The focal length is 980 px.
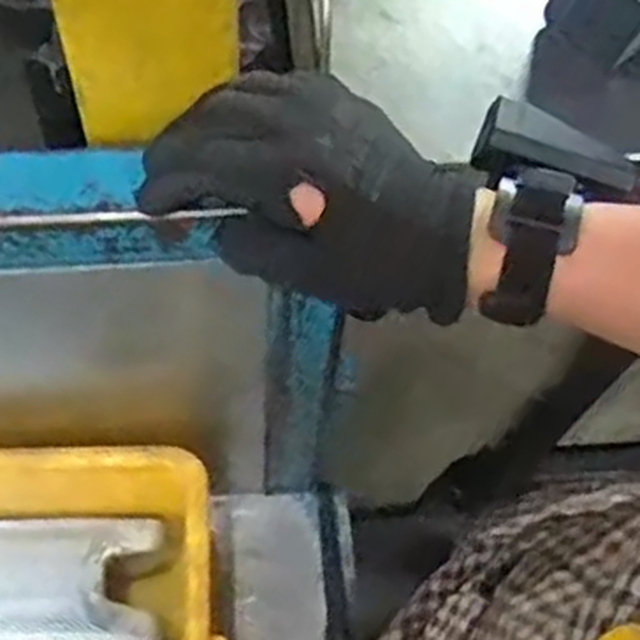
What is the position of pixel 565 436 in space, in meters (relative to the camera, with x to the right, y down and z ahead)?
(0.311, 0.148, 1.241)

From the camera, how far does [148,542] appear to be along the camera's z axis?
658 millimetres

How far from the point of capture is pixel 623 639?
0.243m

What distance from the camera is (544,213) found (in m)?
0.402

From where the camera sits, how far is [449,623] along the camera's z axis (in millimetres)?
452

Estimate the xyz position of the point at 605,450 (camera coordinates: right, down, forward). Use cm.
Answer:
(36.2, 16.6, 123.9)

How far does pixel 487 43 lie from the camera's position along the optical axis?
0.691 m

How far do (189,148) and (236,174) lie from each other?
26 mm

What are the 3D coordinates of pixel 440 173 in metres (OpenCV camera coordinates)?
(0.054, -0.065, 0.436)

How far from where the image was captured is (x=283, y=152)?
382 millimetres

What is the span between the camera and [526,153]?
17.25 inches

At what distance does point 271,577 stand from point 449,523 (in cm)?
63.9

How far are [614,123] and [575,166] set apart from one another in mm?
235

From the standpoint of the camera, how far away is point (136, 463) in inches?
23.43

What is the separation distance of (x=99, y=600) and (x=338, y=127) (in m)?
0.369

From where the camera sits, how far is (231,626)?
73.0cm

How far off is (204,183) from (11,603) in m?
0.360
